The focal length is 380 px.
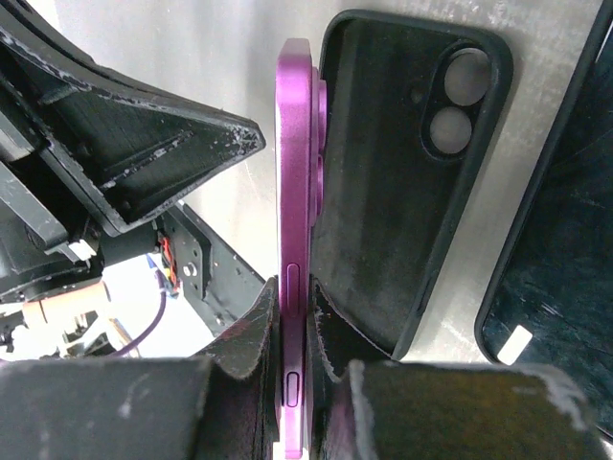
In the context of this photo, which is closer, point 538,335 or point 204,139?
point 538,335

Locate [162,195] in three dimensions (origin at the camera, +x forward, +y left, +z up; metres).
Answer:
(0.184, 0.071, 0.018)

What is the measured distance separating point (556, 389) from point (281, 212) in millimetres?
66

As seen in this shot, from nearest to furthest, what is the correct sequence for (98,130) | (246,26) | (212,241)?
(98,130) → (246,26) → (212,241)

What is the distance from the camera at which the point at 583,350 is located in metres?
0.12

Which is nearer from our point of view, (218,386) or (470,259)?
(218,386)

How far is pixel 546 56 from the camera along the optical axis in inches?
4.24

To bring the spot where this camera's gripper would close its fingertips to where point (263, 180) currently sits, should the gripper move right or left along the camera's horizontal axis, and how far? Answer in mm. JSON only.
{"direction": "left", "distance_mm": 23}

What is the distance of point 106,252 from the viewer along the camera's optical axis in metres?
0.33

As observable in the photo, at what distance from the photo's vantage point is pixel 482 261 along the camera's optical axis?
0.14 metres

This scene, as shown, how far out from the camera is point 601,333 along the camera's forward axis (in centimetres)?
11.0

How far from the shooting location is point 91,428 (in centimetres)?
3.0

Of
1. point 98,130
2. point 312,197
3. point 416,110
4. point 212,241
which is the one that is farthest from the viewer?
point 212,241

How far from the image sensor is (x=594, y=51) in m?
0.09

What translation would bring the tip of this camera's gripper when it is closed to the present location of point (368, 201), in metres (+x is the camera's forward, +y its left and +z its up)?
(0.021, -0.032, 0.034)

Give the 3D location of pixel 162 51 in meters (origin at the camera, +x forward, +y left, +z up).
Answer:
(0.278, 0.107, 0.136)

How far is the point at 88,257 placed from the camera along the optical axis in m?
0.16

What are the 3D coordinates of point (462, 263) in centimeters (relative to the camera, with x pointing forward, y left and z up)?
(14.9, -6.2, -1.2)

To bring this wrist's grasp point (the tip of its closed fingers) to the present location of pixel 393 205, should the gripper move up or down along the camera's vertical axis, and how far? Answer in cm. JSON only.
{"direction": "up", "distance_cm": 3.2}

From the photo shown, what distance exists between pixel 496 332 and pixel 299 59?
11.6 centimetres

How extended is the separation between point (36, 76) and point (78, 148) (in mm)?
29

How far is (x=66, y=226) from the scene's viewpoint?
6.06 inches

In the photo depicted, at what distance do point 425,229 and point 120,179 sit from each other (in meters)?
0.14

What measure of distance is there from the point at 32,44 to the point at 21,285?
211 mm

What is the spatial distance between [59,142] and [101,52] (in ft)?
0.95

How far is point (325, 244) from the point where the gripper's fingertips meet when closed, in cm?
5.9

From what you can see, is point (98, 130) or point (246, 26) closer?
point (98, 130)
